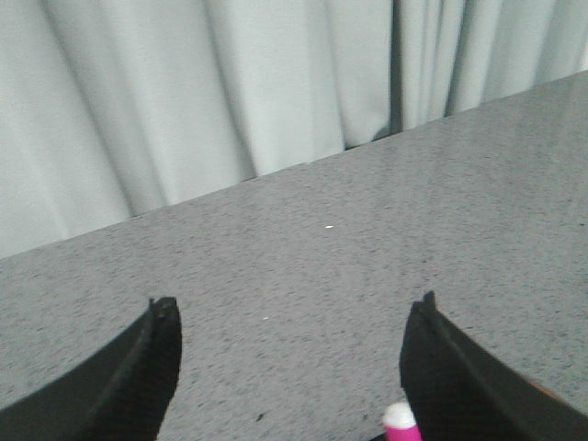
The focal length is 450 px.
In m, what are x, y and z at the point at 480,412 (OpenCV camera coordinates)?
(0.030, 0.034, 0.075)

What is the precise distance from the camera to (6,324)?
38.7 cm

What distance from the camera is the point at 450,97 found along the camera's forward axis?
70.6 cm

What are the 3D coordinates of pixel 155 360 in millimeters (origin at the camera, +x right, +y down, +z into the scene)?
(-28, 32, 93)

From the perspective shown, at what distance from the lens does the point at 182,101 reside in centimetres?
45.8

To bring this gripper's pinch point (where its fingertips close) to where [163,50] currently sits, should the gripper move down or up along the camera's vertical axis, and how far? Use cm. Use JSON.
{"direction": "up", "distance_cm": 17.3}

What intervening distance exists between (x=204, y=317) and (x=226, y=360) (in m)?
0.05

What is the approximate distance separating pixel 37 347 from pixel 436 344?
0.37 metres

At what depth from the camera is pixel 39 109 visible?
39.0 centimetres

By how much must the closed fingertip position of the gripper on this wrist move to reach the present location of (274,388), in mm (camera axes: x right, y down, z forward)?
(-14, 103, 217)

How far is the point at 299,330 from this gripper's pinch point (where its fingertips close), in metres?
0.27

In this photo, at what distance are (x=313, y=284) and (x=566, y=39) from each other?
62.3 cm

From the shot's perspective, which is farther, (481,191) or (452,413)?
(481,191)

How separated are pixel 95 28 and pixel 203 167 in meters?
0.17

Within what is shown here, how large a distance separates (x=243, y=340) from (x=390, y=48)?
0.43 metres

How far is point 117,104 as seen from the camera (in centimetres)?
44.9

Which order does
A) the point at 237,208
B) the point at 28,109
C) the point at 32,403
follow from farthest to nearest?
the point at 237,208
the point at 28,109
the point at 32,403

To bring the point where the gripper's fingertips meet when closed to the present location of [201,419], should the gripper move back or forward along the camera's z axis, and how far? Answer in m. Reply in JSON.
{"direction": "forward", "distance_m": 0.200}

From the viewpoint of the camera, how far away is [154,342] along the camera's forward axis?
0.09 meters

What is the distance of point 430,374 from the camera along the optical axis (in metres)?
0.10

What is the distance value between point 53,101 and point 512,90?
26.45 inches

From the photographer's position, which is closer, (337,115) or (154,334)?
(154,334)

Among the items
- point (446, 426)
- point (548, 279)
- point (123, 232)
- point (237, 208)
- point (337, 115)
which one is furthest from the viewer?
point (337, 115)

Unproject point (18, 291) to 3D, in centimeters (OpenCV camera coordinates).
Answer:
(-25.1, 8.1, 41.6)

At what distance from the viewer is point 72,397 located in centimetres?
6.9

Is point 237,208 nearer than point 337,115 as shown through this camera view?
Yes

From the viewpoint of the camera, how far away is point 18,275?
43.3cm
